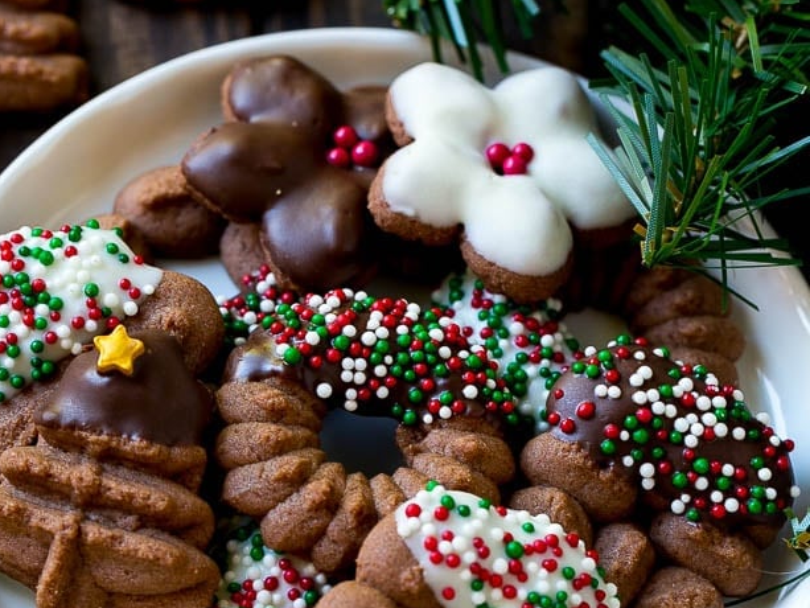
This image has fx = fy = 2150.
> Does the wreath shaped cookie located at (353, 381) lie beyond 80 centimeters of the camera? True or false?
False
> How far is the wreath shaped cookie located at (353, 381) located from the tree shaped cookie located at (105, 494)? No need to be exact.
It comes to 4 centimeters.
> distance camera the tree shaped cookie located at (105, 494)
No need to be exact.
I'd say 30 centimeters.
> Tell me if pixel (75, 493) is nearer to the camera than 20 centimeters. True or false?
False
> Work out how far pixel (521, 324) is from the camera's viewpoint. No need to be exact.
Close to 33 centimeters.
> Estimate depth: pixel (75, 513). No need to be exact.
Somewhere near 31 centimeters.
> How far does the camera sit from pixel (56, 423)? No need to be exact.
Around 31 centimeters.
